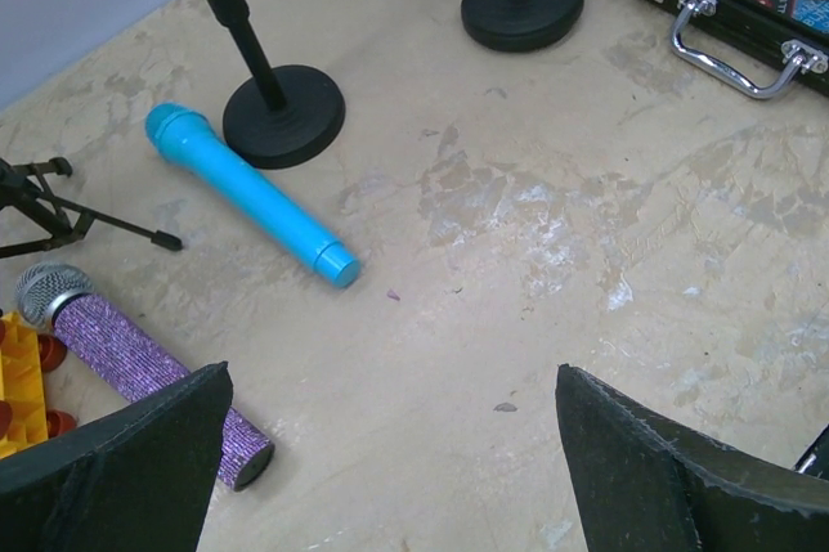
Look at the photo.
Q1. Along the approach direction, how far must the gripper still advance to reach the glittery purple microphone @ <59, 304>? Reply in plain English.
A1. Counting only the direction the gripper points, the glittery purple microphone @ <59, 304> is ahead of the jaw tips by 169 millimetres.

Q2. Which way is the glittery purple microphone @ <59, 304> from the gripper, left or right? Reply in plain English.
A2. The glittery purple microphone @ <59, 304> lies to the gripper's left.

